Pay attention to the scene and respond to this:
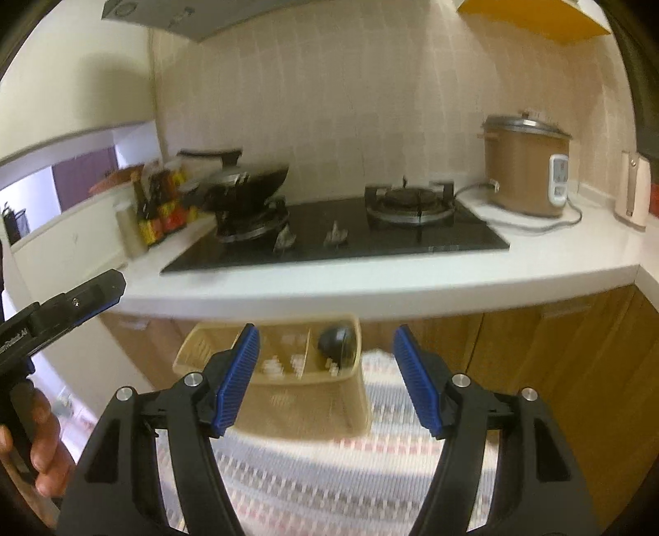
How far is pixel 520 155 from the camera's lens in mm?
414

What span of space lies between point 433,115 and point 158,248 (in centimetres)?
99.9

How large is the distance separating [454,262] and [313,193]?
628 mm

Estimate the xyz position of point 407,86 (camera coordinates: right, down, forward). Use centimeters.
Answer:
(25.7, -58.6, 63.6)

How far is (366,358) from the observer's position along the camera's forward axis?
364 mm

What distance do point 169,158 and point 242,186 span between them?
2.232 feet

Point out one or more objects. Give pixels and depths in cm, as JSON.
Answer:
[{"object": "white counter", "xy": [371, 285], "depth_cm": 33.9}, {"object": "lidded wok", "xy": [247, 182], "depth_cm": 49.7}, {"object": "patterned cloth", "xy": [330, 478], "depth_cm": 20.7}, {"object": "black gas hob", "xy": [330, 239], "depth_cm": 44.9}, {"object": "beige utensil tray", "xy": [301, 408], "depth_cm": 20.9}, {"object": "brown rice cooker", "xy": [523, 169], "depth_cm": 42.6}]

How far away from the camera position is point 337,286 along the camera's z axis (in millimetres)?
347

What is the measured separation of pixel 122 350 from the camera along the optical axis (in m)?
0.611

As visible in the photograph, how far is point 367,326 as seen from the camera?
371mm

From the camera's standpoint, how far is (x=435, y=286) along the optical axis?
1.019 feet

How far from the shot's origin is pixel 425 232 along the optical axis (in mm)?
452

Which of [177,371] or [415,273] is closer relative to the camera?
[177,371]

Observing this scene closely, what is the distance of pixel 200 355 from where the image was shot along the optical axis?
0.813 feet

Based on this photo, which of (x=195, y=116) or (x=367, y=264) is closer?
(x=367, y=264)

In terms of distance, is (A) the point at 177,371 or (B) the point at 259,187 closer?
(A) the point at 177,371

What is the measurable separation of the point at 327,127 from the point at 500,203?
22.91 inches

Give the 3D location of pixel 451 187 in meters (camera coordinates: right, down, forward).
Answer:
(0.299, -0.197, 0.544)
